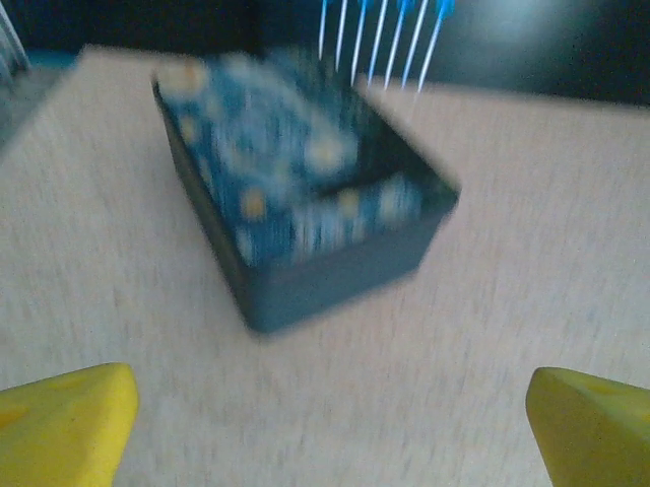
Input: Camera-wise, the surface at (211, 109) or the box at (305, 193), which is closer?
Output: The box at (305, 193) is in front.
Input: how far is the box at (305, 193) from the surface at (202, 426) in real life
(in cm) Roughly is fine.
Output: Around 13 cm.
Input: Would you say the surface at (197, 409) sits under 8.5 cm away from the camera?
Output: no
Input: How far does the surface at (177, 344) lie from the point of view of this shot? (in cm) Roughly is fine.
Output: I'd estimate 22 cm.
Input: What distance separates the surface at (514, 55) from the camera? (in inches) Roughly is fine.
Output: Maybe 16 in.
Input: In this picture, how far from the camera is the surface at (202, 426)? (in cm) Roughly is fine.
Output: I'd estimate 20 cm.
